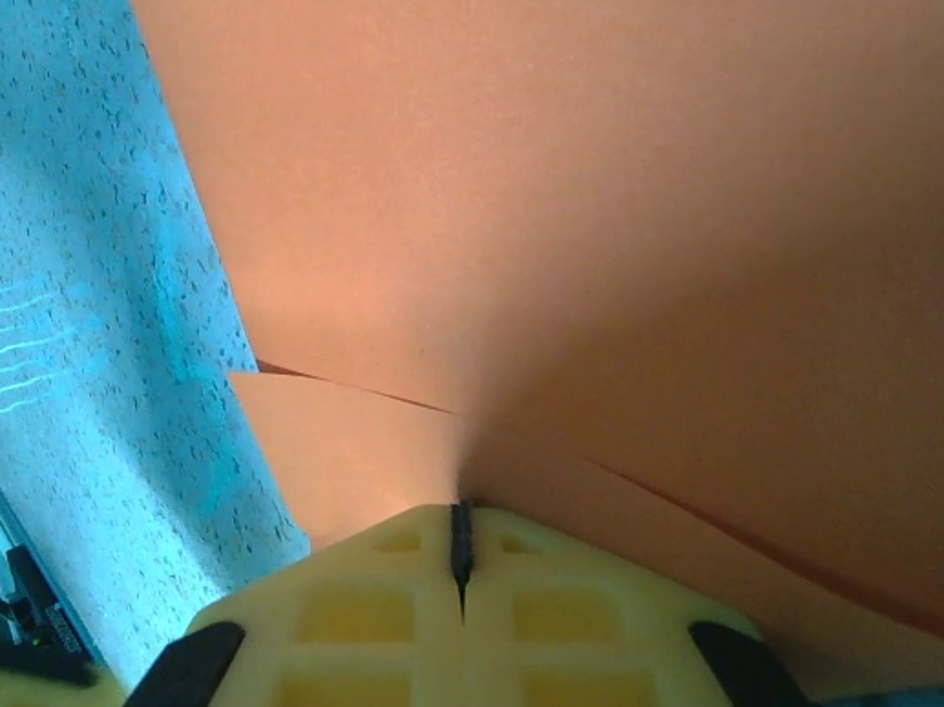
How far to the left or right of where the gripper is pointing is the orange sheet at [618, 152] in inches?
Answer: 0.5 in right
